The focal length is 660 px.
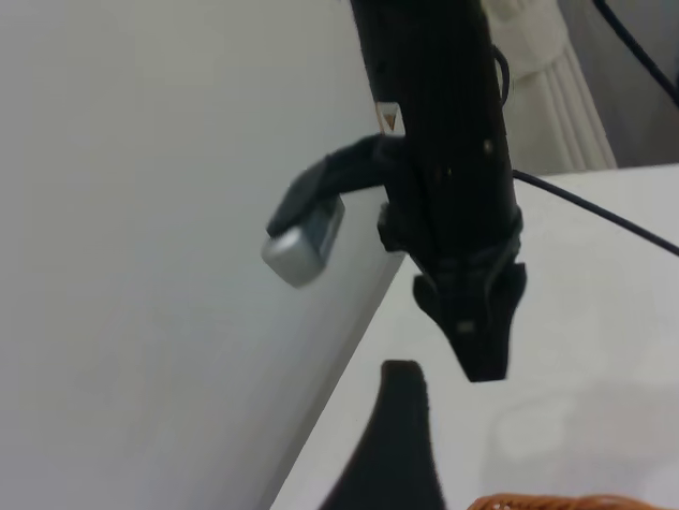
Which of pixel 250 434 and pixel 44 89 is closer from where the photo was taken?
pixel 44 89

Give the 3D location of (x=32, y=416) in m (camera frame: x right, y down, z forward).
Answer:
(-0.265, 0.140, 0.576)

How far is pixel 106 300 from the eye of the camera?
2.060 ft

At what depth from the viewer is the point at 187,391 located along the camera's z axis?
2.307ft

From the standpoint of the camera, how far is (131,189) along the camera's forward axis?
64.7cm

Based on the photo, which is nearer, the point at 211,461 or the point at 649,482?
the point at 649,482

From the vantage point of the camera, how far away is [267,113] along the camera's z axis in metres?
0.794

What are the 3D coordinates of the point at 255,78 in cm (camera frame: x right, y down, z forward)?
(-9.8, -20.7, 77.9)

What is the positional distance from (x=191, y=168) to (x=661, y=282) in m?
0.498

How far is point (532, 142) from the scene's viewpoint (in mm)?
1526

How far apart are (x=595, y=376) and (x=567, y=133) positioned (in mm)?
996

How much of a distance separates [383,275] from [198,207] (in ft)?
1.069

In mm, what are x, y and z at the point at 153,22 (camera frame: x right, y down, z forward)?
(-185, -233, 668)

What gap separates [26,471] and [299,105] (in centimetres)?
51.2

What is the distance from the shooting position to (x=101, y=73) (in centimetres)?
62.3

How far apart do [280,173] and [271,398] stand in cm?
27.7

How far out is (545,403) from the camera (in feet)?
2.056

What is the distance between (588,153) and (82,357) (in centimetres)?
130.7

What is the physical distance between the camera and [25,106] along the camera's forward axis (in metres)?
0.569

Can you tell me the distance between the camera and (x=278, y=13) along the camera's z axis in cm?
81.0
